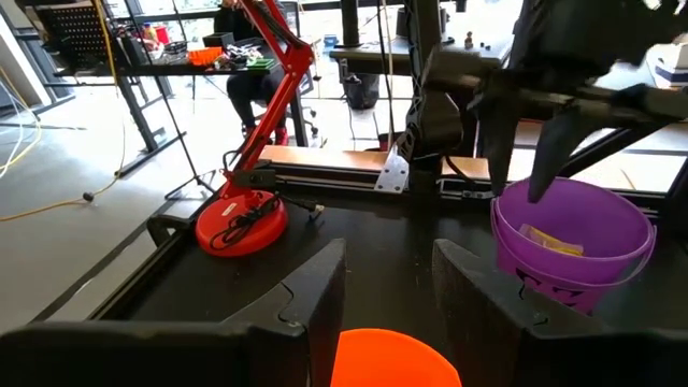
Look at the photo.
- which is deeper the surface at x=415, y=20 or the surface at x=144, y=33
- The surface at x=144, y=33.
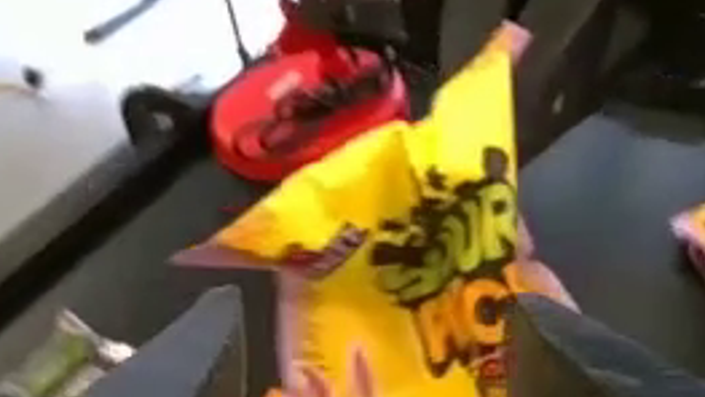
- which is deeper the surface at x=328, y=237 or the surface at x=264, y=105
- The surface at x=264, y=105.
